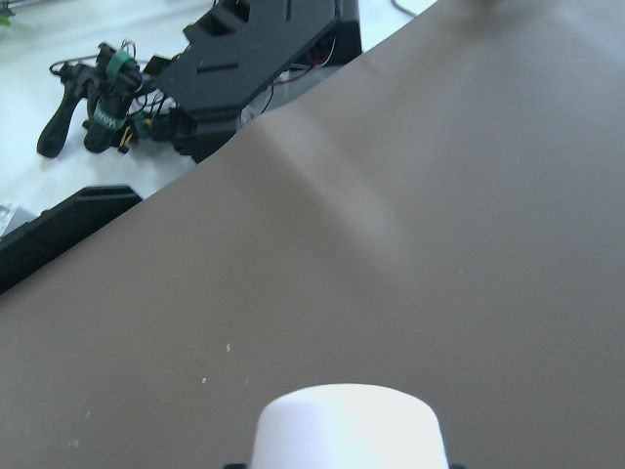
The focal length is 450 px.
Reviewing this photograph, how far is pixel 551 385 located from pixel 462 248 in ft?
0.478

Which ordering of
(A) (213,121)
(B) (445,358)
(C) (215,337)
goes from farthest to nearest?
(A) (213,121), (C) (215,337), (B) (445,358)

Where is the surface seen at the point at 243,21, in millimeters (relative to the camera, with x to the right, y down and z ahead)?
(-99, -309, 651)

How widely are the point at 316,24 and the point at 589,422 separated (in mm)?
542

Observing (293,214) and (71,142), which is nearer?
(293,214)

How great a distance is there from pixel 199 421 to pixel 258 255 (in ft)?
0.564

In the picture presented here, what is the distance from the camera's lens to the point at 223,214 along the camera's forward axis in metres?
0.519

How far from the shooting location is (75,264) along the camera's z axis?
0.515 m

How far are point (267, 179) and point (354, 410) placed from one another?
1.452ft

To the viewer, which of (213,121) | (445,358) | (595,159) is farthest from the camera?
(213,121)

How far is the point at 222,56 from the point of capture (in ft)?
1.994

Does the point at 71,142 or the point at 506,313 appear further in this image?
the point at 71,142

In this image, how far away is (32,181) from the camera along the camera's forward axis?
661 mm

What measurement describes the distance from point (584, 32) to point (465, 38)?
14.4 centimetres

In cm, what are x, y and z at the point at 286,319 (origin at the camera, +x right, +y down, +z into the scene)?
(-2.6, 8.2, 45.2)

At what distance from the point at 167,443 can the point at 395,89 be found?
0.465 m

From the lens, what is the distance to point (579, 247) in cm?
44.4

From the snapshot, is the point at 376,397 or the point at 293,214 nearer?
the point at 376,397

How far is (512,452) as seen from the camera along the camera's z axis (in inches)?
14.69

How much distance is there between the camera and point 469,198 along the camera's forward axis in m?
0.485

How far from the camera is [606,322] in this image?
0.409 m

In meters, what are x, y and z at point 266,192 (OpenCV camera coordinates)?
(-0.054, -0.051, 0.524)

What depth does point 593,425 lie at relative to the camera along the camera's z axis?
1.227ft
